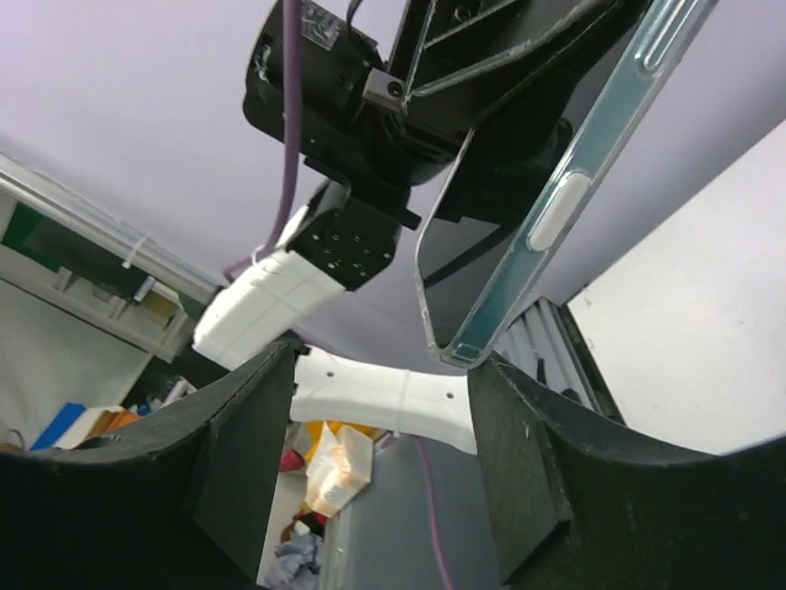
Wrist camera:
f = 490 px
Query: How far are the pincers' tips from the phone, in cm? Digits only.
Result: 6.9
